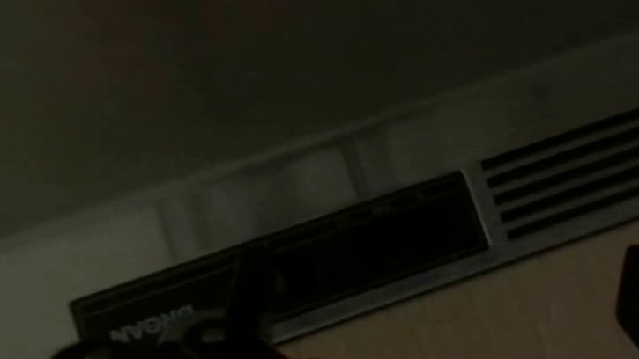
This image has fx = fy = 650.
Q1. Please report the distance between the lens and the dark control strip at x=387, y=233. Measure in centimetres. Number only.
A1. 22.6

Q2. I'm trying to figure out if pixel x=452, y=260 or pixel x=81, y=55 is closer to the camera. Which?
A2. pixel x=81, y=55

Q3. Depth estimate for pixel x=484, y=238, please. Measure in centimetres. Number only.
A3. 22.7

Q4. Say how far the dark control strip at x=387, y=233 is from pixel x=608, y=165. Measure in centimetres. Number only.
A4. 8.3

